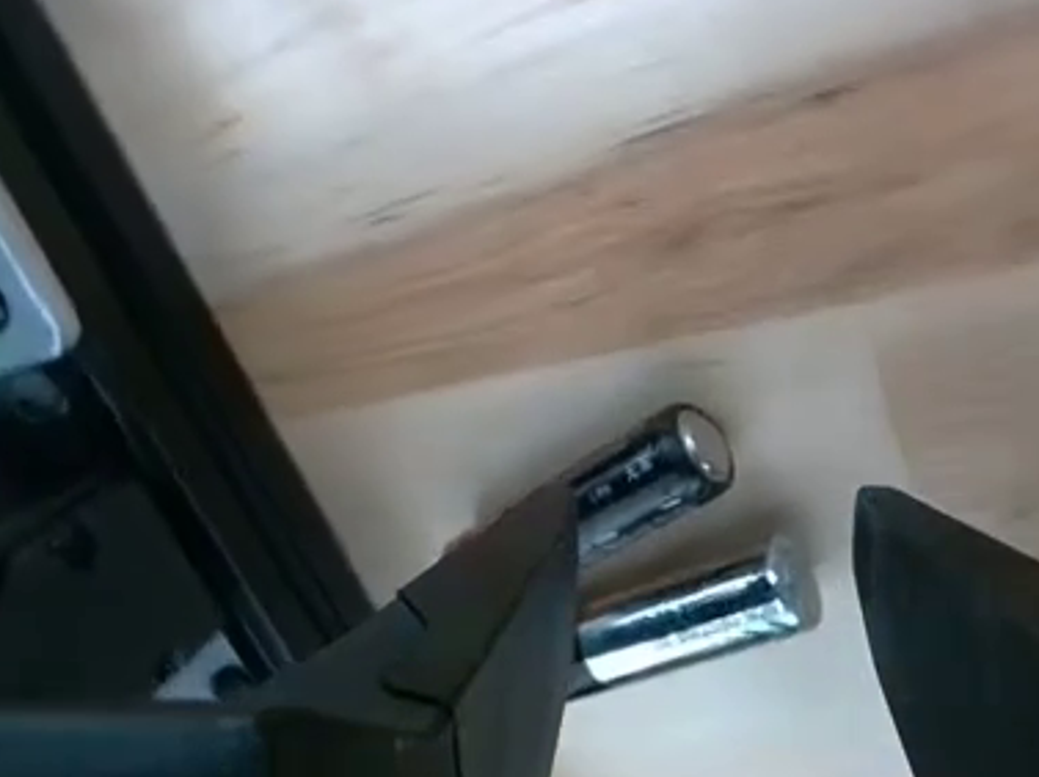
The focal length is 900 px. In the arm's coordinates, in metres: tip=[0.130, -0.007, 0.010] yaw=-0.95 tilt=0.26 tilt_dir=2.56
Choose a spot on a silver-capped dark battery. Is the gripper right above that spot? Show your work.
Silver-capped dark battery: at (665, 469)
Going straight down, the gripper lands at: (719, 481)
Error right in the picture ≈ -0.007 m
Error up in the picture ≈ 0.002 m
Picture right, in the arm's axes = (cos(yaw), sin(yaw)) = (cos(-0.95), sin(-0.95)) = (0.582, -0.813)
Picture up, in the arm's axes = (-sin(yaw), cos(yaw)) = (0.813, 0.582)
Move = error right × picture right + error up × picture up = -0.007 × (0.582, -0.813) + 0.002 × (0.813, 0.582) = (-0.002, 0.007) m
Target = tip + move = (0.130, -0.007) + (-0.002, 0.007) = (0.128, 0.000) m
Distance to move = √((-0.002)² + 0.007²) = 0.007 m
Lined up (within 0.02 m)? 0.007 < 0.02, so yes
